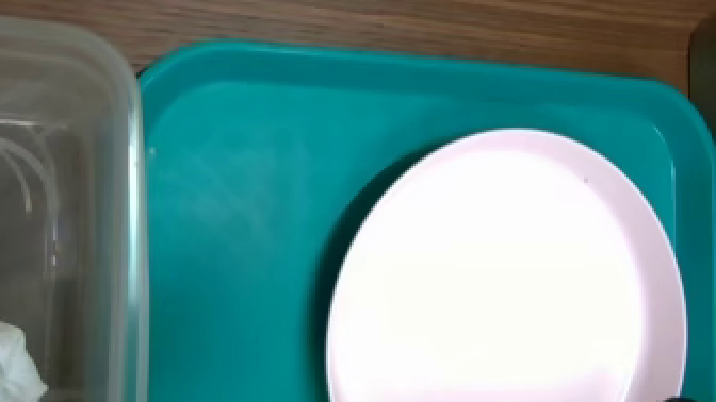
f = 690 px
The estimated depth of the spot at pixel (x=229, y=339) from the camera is 28 centimeters.
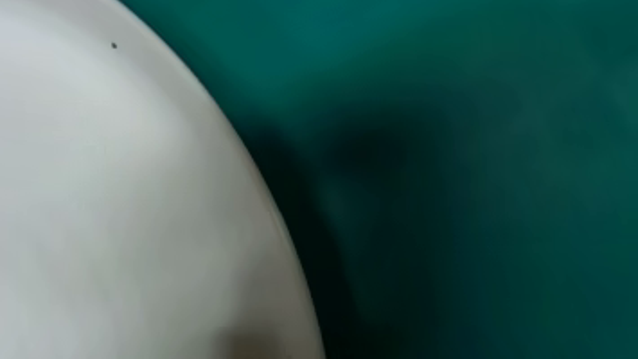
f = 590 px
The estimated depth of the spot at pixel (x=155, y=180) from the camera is 11 centimeters.
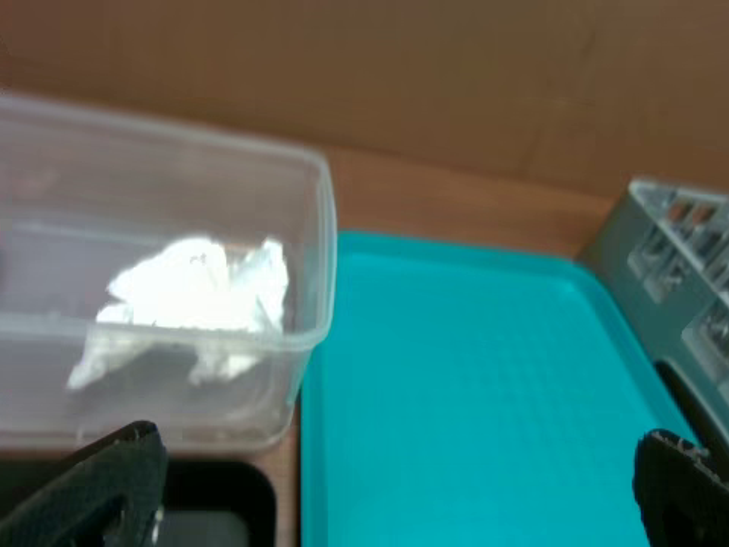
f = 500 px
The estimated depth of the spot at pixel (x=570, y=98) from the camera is 57 centimeters.
